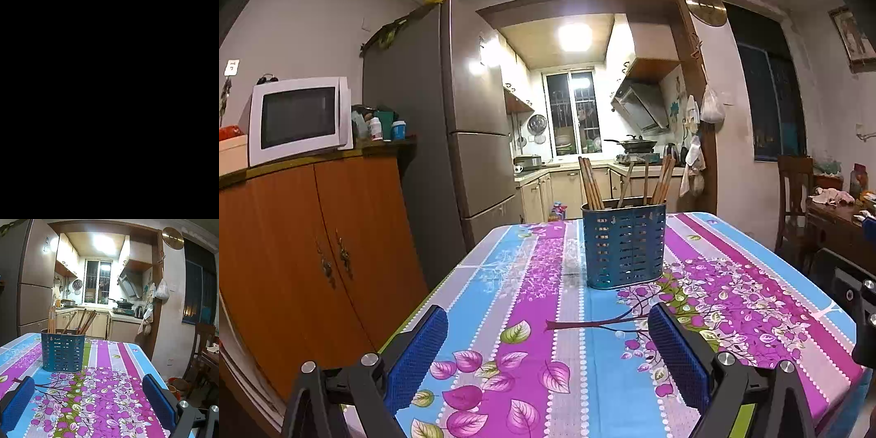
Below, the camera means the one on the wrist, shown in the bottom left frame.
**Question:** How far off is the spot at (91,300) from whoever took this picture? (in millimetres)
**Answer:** 3830 millimetres from the camera.

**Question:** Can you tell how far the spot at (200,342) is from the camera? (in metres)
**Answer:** About 1.634 metres.

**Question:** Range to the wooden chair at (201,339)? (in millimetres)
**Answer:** Around 1630 millimetres.

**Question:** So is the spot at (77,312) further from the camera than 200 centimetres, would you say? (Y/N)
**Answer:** Y

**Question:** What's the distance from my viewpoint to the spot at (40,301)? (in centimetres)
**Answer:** Approximately 115.4 centimetres.

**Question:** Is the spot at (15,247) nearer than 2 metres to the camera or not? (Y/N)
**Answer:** Y

